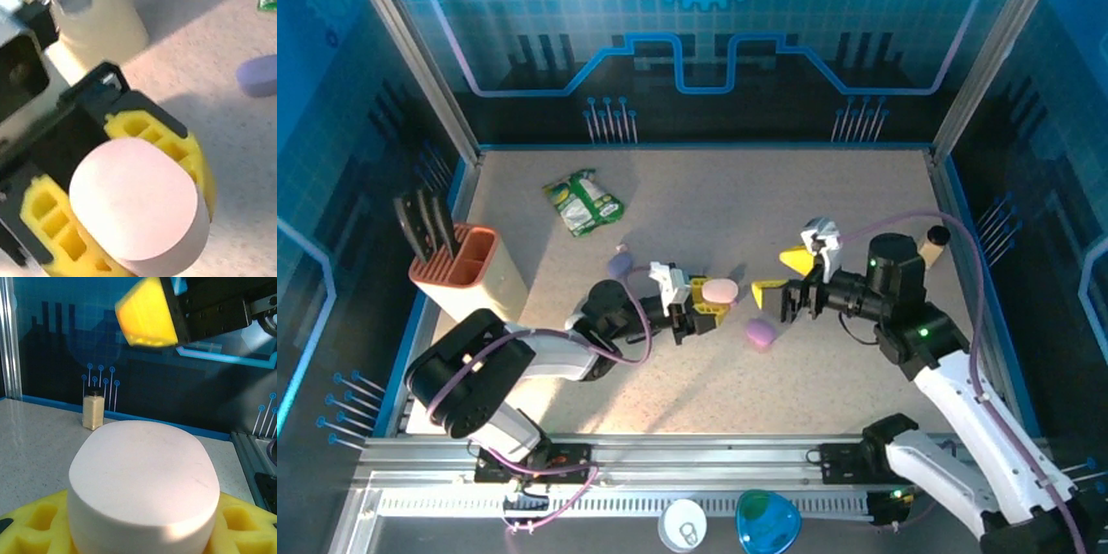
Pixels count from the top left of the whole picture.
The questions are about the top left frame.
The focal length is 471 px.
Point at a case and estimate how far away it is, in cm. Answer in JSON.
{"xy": [135, 209], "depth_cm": 17.0}
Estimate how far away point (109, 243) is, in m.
0.17
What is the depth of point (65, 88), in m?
0.24
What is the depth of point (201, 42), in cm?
61.0
